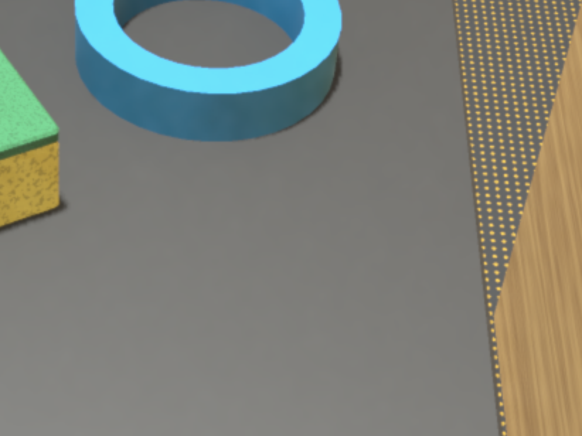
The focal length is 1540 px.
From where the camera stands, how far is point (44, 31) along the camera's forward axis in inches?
24.55

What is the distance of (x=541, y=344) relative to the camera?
4.071ft

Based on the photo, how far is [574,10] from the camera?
181.2cm

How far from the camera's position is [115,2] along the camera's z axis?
2.007ft

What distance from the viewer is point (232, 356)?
20.11 inches

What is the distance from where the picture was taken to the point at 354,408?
0.500 metres
